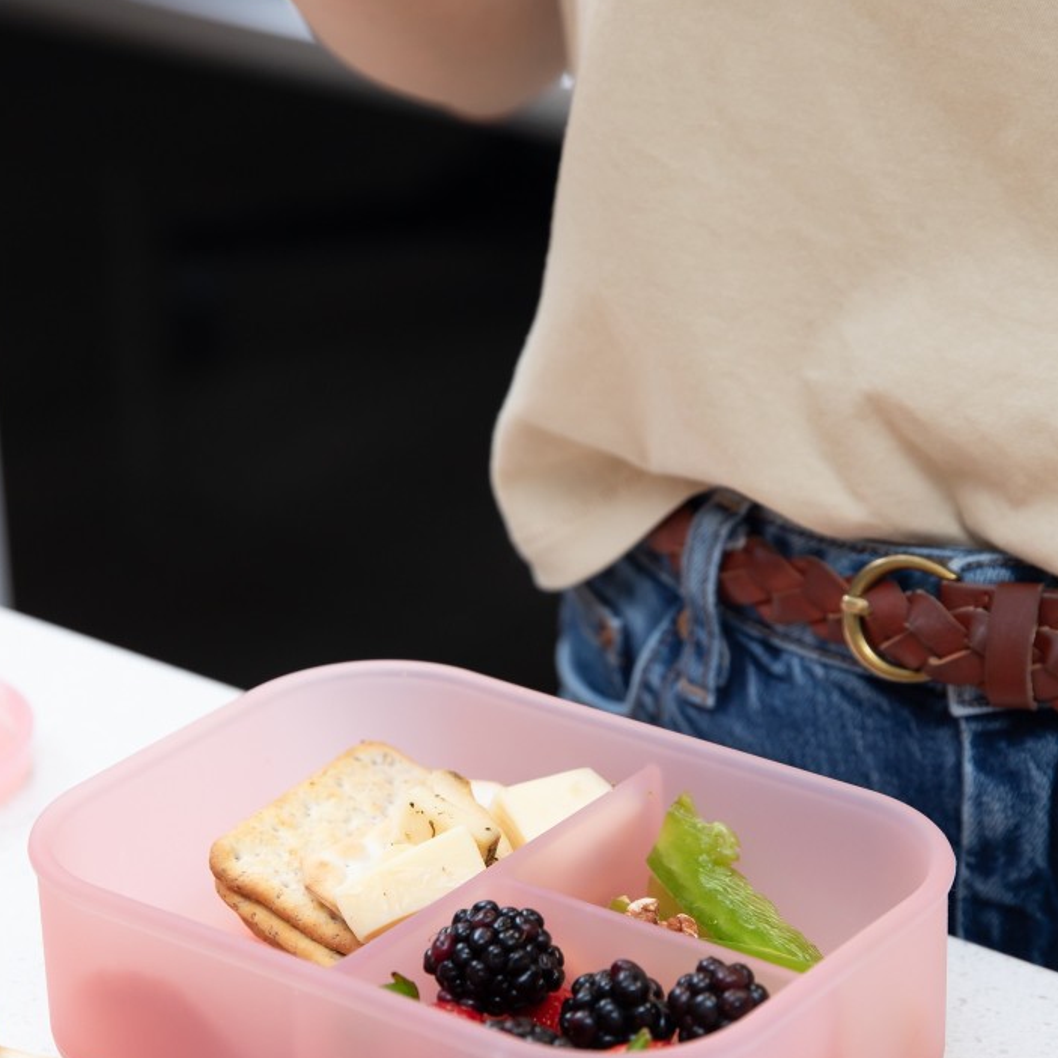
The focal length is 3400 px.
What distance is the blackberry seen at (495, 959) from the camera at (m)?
It's about 0.669 meters away.
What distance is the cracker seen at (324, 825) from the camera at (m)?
It's about 0.746 meters away.
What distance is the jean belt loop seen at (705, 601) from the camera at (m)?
It's about 0.851 meters away.
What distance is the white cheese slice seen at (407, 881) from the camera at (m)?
It's about 0.711 meters away.
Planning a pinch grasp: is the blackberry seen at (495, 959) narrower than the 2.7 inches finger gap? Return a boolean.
True
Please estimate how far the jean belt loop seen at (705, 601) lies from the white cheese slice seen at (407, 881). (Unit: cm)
Best guess: 16.9 centimeters.
